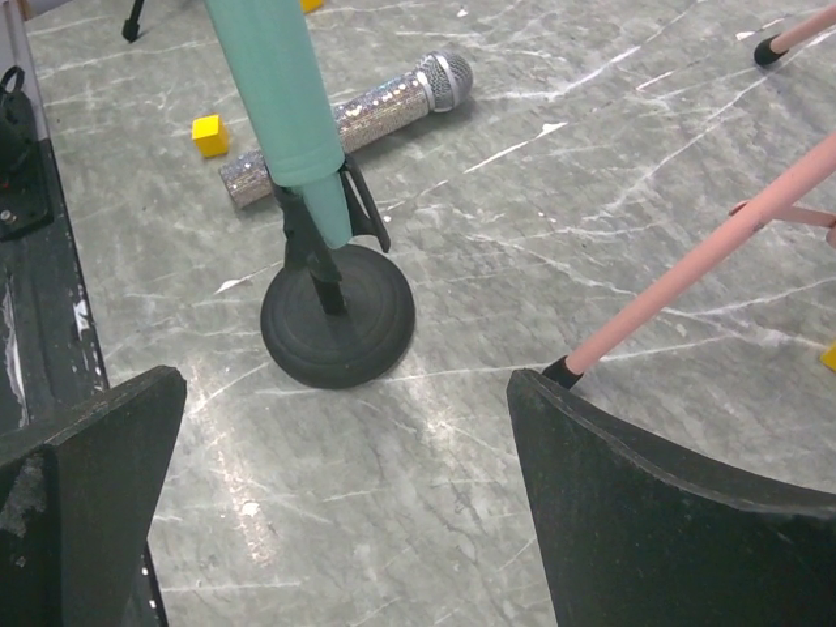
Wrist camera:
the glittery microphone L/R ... Right
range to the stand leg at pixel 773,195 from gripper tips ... 234 mm
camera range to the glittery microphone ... 475 mm
